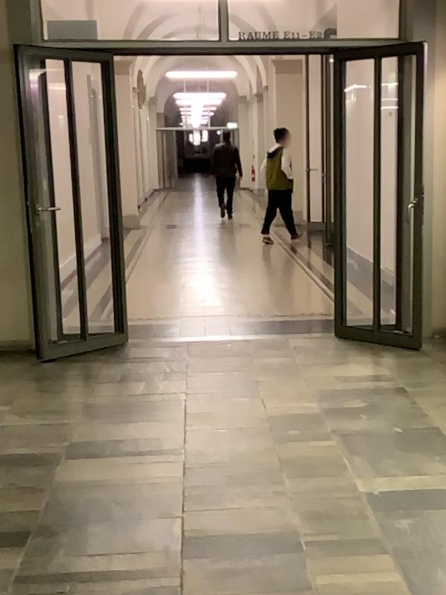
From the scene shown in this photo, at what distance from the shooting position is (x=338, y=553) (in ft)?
12.2

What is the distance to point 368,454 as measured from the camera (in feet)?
16.0

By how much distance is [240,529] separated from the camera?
13.2 ft

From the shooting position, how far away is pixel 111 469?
4774 mm

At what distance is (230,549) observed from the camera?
382 centimetres

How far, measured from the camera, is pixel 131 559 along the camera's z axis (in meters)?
3.76
